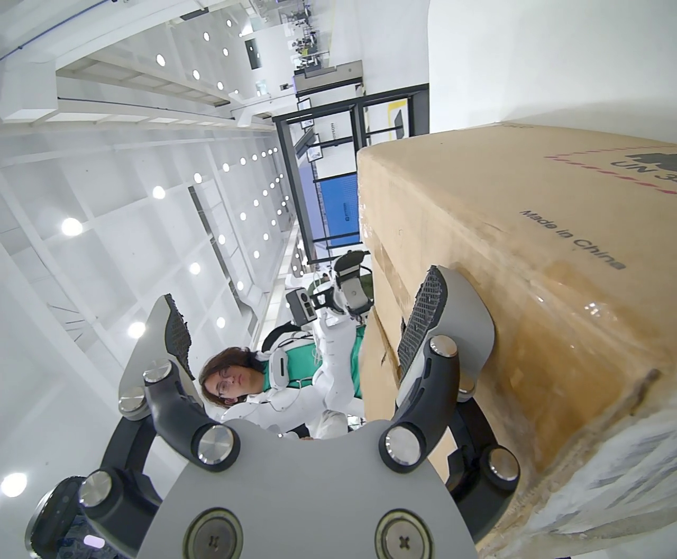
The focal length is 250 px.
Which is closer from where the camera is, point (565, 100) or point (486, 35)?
point (565, 100)

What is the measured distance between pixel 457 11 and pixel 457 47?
3.8 cm

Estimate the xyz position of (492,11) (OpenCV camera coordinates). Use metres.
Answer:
(0.163, -0.258, 0.220)

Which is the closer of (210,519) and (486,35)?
(210,519)

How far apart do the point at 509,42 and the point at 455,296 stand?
284mm

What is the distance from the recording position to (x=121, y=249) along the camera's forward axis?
10.429 feet

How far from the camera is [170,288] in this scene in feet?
12.76

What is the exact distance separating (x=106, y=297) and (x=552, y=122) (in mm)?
3884

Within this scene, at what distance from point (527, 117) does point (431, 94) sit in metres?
0.23

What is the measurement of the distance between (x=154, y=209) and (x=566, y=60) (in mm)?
4596

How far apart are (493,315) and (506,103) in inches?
10.62

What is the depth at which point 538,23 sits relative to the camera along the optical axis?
175mm

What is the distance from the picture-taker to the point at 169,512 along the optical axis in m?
0.05

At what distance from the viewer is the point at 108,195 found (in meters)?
3.08

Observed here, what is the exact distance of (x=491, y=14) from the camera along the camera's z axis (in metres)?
0.22

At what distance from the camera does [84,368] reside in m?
2.30

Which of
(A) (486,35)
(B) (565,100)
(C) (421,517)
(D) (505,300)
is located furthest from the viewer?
(A) (486,35)

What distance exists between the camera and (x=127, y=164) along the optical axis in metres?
3.37

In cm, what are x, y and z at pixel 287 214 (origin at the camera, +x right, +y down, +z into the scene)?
(-115.5, -163.6, 717.7)

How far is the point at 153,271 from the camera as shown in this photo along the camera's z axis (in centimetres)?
360.5

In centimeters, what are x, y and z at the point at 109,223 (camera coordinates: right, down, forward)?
(-268.9, -60.5, 304.9)

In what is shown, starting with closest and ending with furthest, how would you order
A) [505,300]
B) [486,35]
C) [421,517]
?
[421,517]
[505,300]
[486,35]
